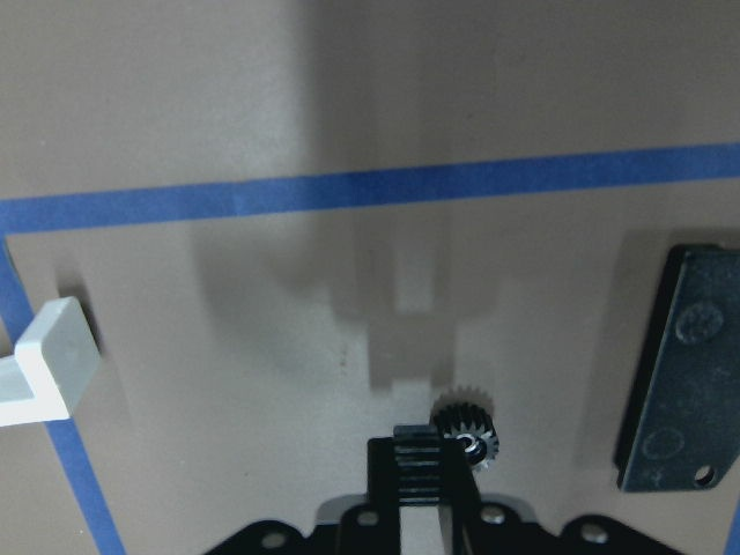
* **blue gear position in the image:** No blue gear in this image.
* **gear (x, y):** 466,424
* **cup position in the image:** Cup not found.
